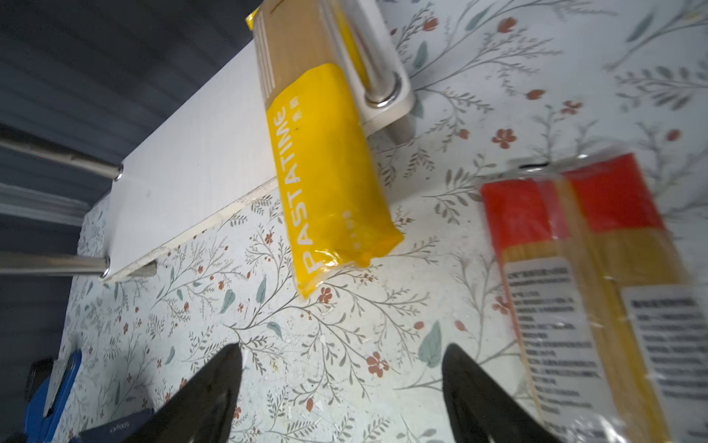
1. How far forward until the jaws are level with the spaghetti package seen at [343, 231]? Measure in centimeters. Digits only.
7.1
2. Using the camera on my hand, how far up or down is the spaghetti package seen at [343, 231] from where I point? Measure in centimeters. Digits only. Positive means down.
-1.1
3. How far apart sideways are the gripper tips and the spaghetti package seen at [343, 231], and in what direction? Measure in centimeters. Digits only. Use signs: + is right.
+0.3
